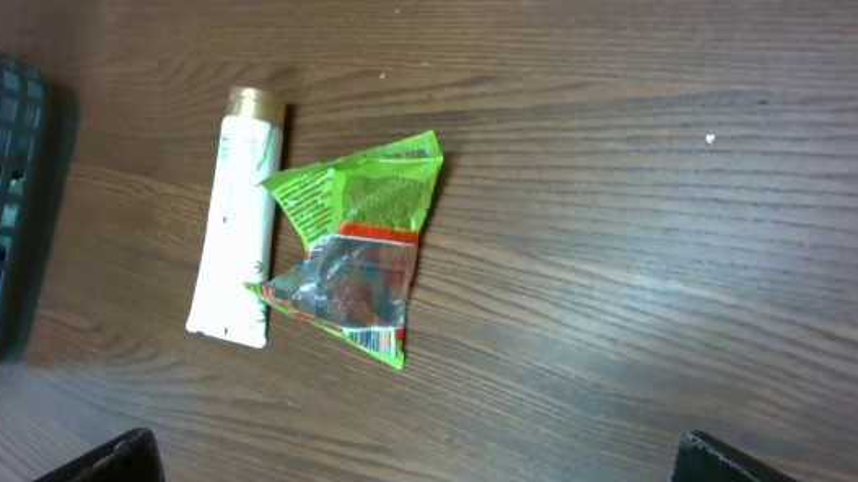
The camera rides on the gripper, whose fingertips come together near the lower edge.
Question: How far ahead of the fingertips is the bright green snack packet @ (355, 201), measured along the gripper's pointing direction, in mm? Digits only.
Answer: 279

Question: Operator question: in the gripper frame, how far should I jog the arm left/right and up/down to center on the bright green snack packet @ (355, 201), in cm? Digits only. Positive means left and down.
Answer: 4.2, 4.1

